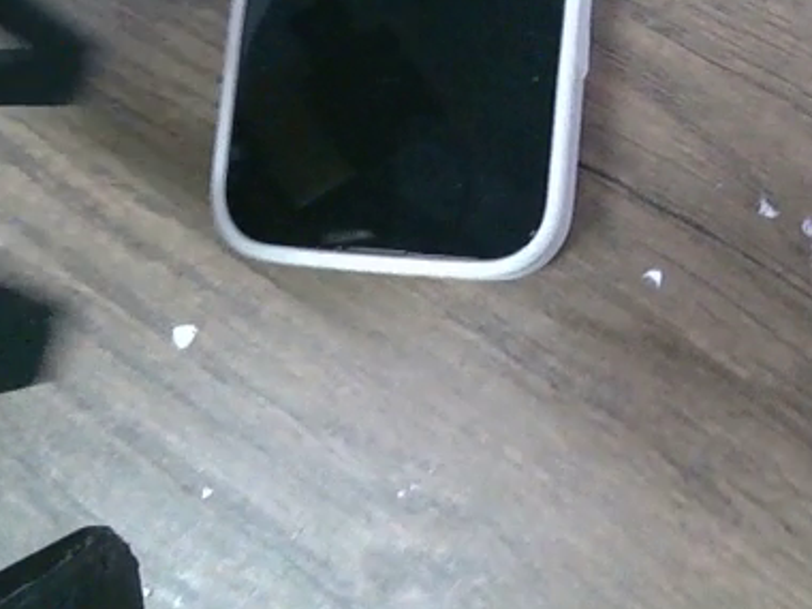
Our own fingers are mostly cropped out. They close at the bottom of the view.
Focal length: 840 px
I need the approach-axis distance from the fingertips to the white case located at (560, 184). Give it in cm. 7.9 centimeters
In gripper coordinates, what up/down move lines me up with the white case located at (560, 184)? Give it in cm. up: 2.1 centimeters
